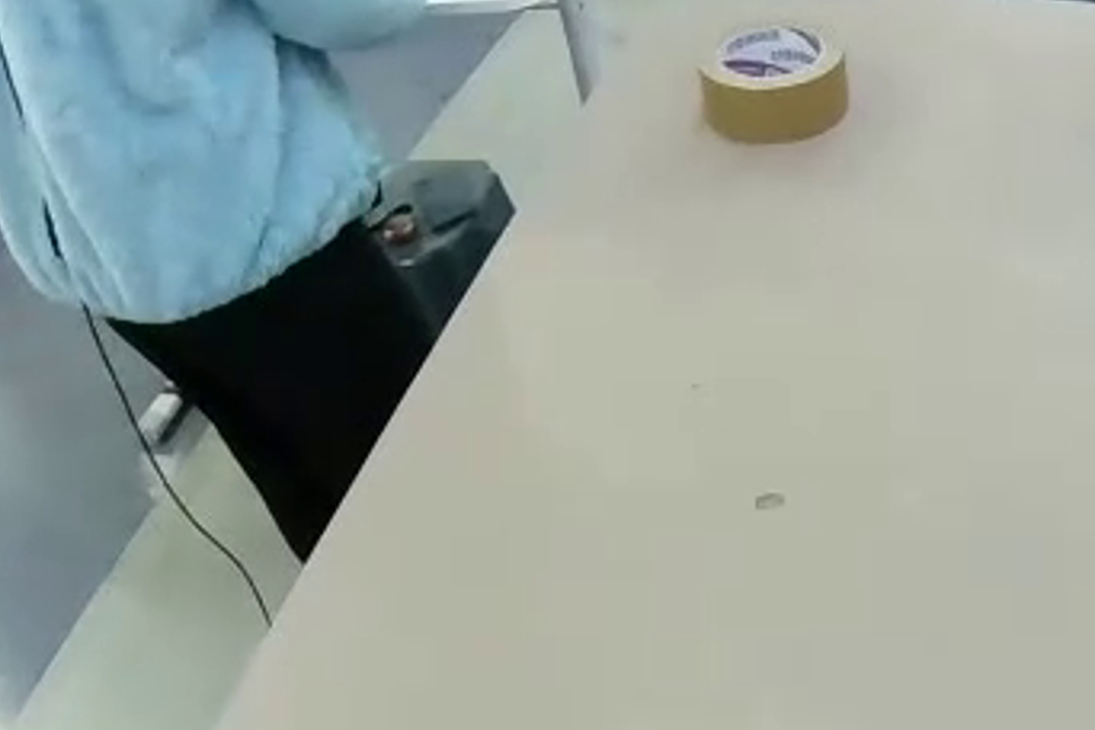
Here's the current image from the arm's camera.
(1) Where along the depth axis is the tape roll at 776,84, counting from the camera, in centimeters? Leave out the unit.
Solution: 78.1
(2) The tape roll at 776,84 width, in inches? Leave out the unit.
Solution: 4.1
